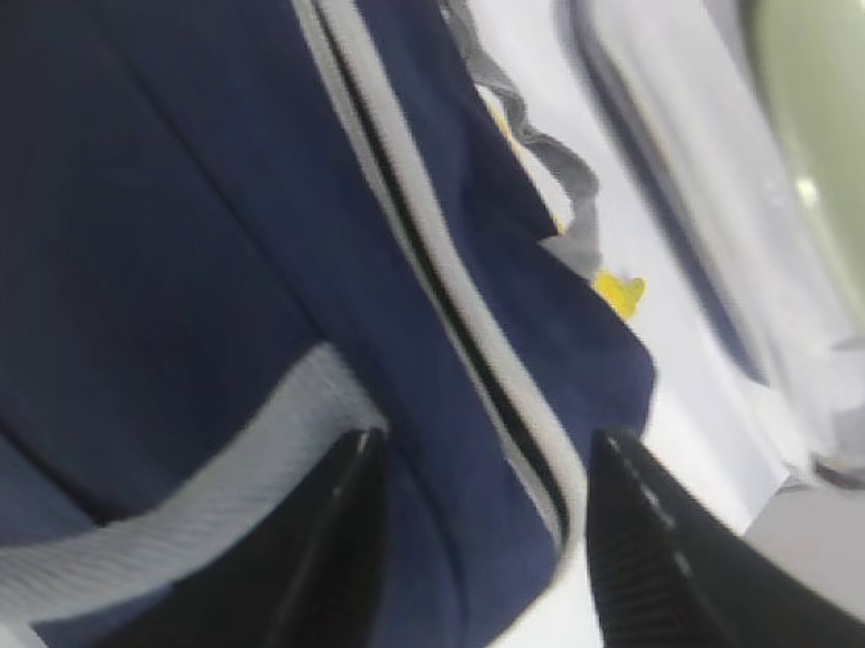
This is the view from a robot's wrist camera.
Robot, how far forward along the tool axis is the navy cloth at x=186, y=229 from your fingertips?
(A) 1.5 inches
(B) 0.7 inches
(A) 1.5 inches

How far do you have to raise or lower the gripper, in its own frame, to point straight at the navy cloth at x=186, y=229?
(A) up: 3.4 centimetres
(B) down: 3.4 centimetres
(A) up: 3.4 centimetres

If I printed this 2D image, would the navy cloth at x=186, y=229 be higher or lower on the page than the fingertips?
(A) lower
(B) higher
(B) higher

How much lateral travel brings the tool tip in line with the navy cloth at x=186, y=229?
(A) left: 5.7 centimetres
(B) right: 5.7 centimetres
(A) left: 5.7 centimetres

